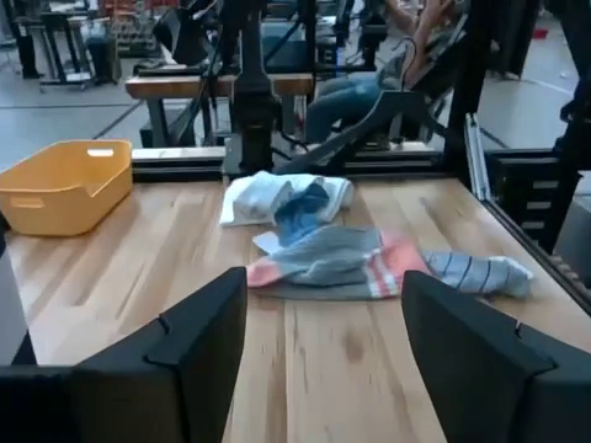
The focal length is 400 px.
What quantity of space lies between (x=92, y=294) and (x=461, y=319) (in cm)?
48.3

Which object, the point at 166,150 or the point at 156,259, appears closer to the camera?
the point at 156,259

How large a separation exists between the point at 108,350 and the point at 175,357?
0.037 feet

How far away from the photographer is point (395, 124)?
77.4 cm

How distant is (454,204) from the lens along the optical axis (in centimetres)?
69.8

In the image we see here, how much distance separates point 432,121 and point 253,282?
1.640 ft

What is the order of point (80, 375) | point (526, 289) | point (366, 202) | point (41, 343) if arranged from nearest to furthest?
point (80, 375) < point (41, 343) < point (526, 289) < point (366, 202)

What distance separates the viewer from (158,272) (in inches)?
20.18

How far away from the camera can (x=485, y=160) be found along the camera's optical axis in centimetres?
77.5

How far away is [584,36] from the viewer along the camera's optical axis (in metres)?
0.645

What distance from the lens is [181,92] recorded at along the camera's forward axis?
2.143m

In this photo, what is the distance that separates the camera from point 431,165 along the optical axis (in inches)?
32.10

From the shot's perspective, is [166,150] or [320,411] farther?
[166,150]

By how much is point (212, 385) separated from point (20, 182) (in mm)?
719

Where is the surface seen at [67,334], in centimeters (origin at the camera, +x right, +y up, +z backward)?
(-24.0, -11.8, -41.1)

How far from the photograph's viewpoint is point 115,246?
570 mm

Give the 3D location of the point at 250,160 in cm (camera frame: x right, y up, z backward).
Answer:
(-8.5, 11.4, -74.6)

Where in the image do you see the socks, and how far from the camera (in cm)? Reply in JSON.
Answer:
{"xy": [374, 265], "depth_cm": 50.5}
